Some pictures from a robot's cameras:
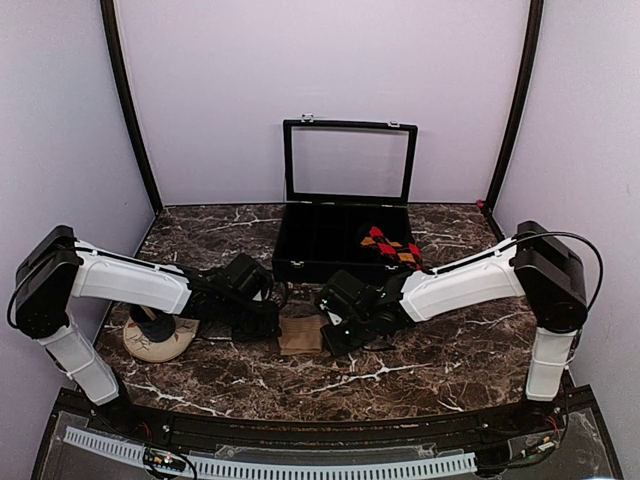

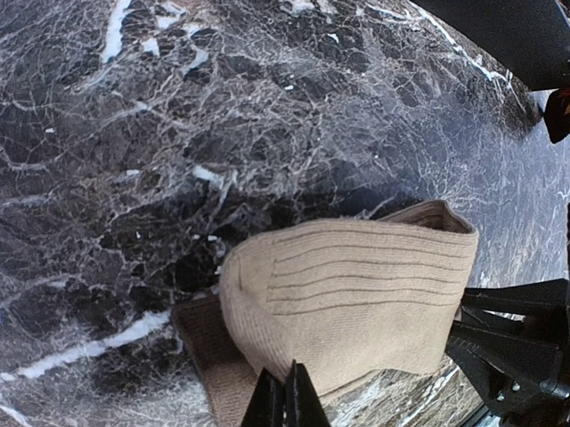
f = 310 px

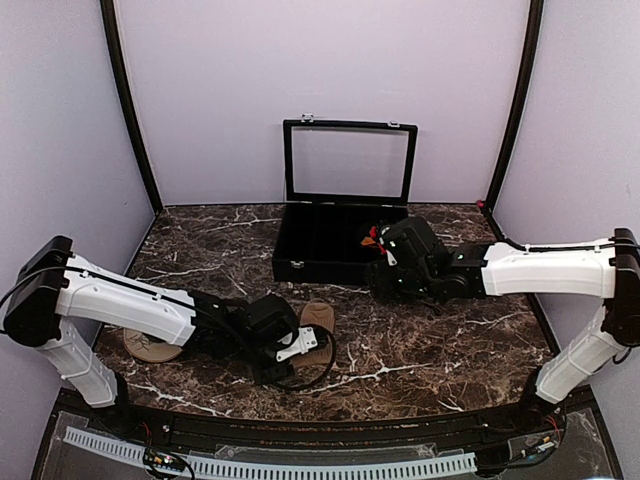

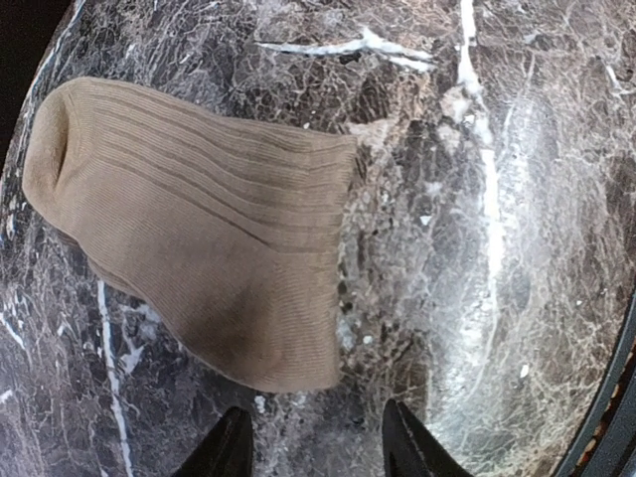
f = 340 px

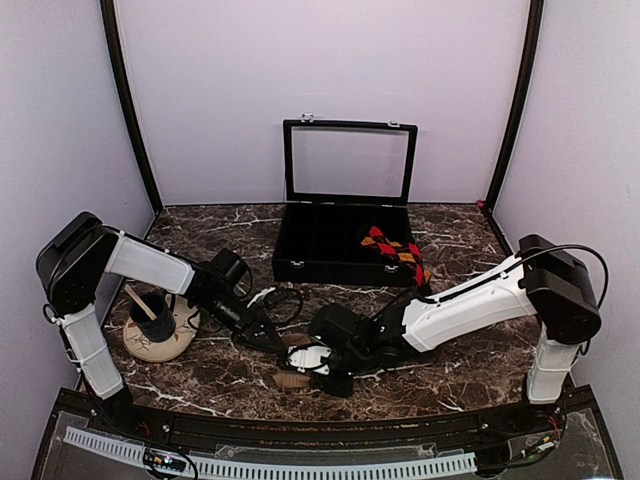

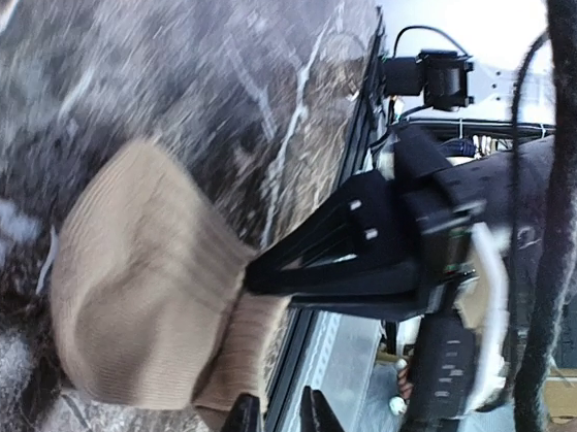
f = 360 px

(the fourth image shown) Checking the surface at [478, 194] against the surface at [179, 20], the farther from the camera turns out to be the surface at [179, 20].
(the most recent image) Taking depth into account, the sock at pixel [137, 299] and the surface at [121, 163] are 43 millimetres apart.
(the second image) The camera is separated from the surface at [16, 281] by 74 millimetres.
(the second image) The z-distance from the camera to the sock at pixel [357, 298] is 118 millimetres.
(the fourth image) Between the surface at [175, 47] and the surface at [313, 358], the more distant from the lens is the surface at [175, 47].
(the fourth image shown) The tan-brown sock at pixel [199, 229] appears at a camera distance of 122 millimetres.
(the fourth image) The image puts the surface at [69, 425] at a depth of 153 millimetres.
